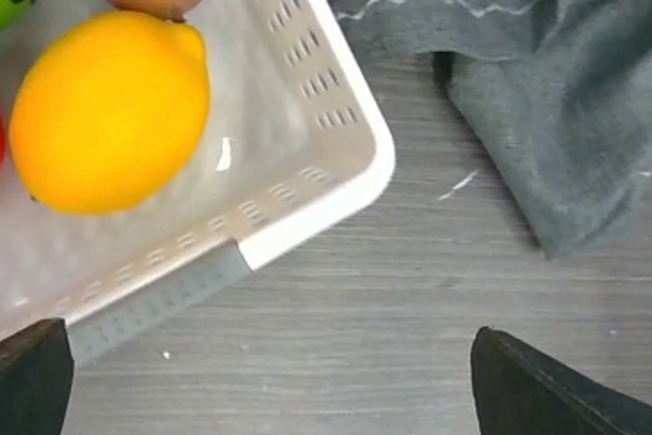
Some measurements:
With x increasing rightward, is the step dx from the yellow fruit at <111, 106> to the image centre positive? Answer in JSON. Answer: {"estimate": "yes"}
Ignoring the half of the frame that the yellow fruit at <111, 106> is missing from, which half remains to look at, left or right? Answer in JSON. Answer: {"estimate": "left"}
